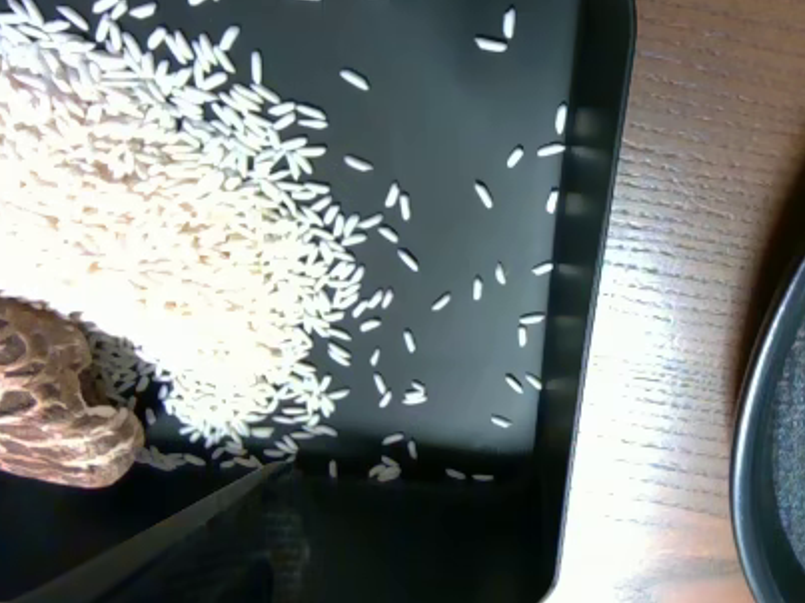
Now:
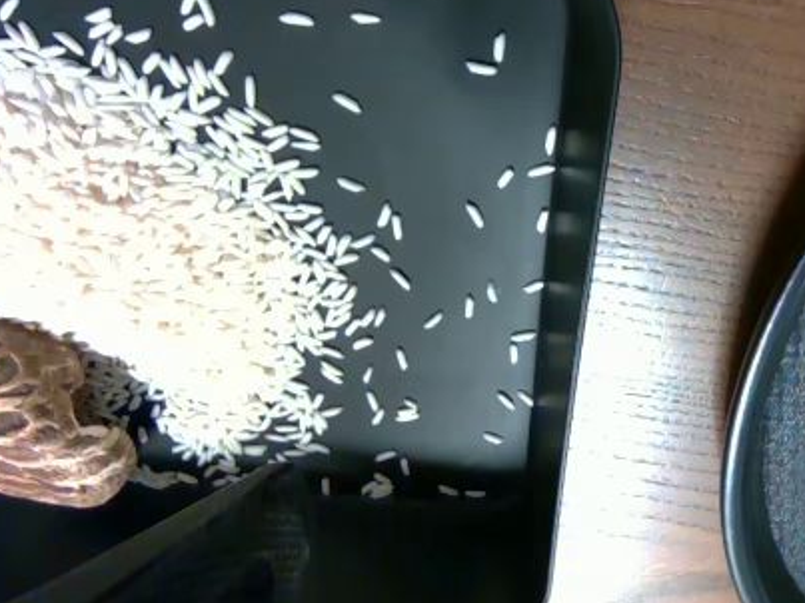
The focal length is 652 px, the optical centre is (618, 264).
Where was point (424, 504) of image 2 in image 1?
[431, 487]
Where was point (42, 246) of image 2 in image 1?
[48, 224]
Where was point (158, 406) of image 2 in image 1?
[166, 387]
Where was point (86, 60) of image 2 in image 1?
[91, 35]
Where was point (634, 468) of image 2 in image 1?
[642, 452]
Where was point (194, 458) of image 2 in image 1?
[202, 439]
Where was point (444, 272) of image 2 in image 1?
[452, 253]
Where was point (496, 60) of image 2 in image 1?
[506, 37]
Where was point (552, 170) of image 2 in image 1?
[562, 149]
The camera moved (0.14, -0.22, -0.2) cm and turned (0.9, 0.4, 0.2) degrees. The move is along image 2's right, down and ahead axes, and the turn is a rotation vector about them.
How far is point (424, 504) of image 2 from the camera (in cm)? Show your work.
Match in image 1: (431, 487)
Lens distortion: small
Without the rotation = (431, 487) rotated by (-0.9, -0.4, -0.2) degrees = (426, 500)
Disparity in y = 500 - 504 = -4 px, too small to triangulate
Depth by eye ≈ 20.6 cm
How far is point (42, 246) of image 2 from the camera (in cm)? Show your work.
Match in image 1: (48, 224)
Lens distortion: too large to triangulate
Depth by eye ≈ 15.1 cm
